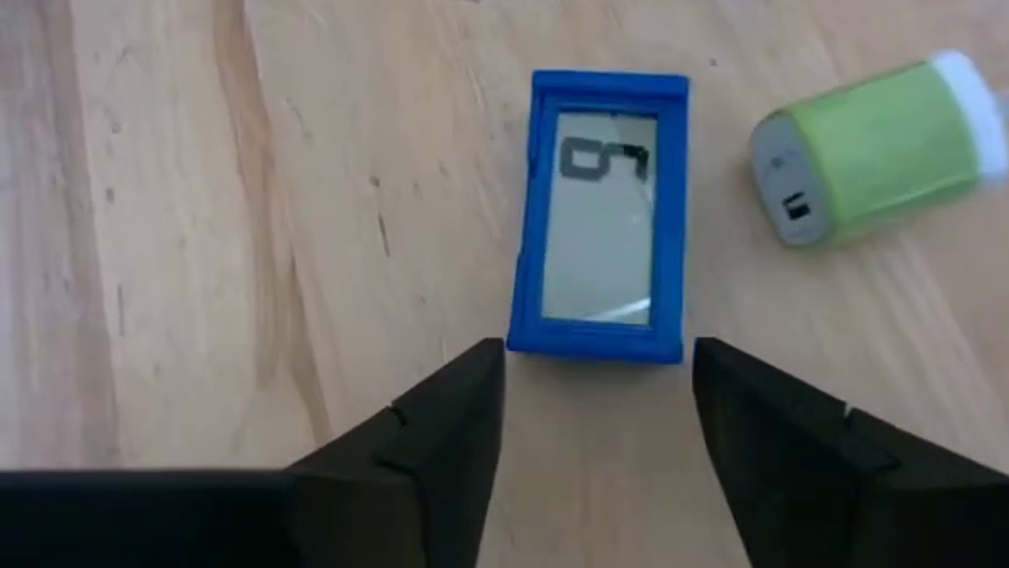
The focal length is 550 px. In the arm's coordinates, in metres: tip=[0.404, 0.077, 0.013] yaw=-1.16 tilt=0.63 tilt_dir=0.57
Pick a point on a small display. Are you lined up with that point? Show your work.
Small display: pixel (597, 268)
Spot straight below the gripper: (600, 358)
Gap right in the picture ≈ 0.000 m
Gap up in the picture ≈ 0.018 m
Picture right, in the arm's axes = (cos(yaw), sin(yaw)) = (cos(-1.16), sin(-1.16)) = (0.399, -0.917)
Picture up, in the arm's axes = (-sin(yaw), cos(yaw)) = (0.917, 0.399)
Move = gap right * picture right + gap up * picture up = 0.000 * (0.399, -0.917) + 0.018 * (0.917, 0.399) = (0.017, 0.007) m
Goal = tip + move = (0.404, 0.077) + (0.017, 0.007) = (0.421, 0.084) m
Distance to move = sqrt(0.017^2 + 0.007^2) = 0.018 m
Lined up (within 0.02 m)? 0.018 < 0.02, so yes
